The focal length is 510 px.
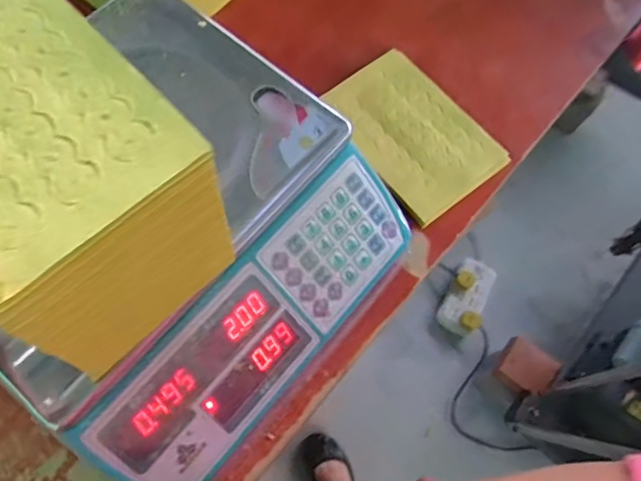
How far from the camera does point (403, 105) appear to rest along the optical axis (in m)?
0.514

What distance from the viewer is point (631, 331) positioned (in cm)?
107.8

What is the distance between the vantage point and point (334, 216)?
1.344 feet

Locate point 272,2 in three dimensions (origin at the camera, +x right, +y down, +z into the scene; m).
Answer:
(-0.054, -0.262, 0.564)

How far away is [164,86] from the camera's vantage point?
397 millimetres

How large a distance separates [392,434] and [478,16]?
1086mm

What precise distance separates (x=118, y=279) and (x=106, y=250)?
3.7 cm

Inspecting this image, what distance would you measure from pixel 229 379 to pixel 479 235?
4.357 ft

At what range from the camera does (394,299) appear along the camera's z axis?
18.48 inches

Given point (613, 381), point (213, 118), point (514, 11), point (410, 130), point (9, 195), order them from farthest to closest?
point (613, 381), point (514, 11), point (410, 130), point (213, 118), point (9, 195)

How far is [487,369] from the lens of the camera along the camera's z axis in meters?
1.274

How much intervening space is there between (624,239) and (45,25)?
1485mm

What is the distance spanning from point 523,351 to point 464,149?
2.708ft

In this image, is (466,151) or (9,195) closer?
(9,195)

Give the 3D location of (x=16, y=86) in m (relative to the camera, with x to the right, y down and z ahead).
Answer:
(-0.147, -0.075, 0.238)

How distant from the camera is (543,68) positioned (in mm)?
576

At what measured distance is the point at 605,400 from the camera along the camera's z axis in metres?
1.041

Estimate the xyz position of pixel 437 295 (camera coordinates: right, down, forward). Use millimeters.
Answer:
(308, 146, 1400)

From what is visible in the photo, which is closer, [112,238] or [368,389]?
[112,238]

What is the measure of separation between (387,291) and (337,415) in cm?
103.0

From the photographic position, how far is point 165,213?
24.4cm

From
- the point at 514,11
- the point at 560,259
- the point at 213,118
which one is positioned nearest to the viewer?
the point at 213,118

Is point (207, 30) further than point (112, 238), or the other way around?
point (207, 30)
